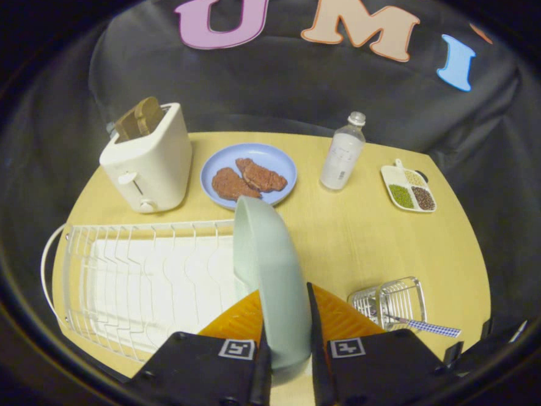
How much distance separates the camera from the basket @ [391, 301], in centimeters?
27.3 centimeters
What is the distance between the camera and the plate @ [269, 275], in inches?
3.4 inches
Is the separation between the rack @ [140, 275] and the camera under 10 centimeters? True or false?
False
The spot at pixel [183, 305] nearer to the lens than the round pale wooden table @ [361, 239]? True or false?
True
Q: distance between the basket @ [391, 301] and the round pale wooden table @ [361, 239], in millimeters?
153 millimeters
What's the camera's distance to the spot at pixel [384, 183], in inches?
18.0 inches
